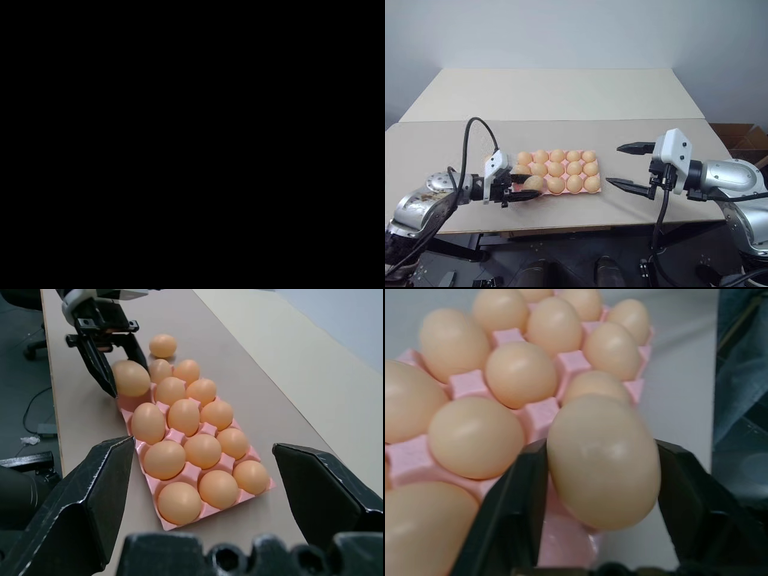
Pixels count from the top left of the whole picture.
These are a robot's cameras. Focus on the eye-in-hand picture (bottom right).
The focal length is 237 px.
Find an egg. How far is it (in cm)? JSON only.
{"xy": [603, 459], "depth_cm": 7.7}
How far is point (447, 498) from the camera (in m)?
0.090
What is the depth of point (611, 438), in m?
0.079
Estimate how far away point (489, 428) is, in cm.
10.1
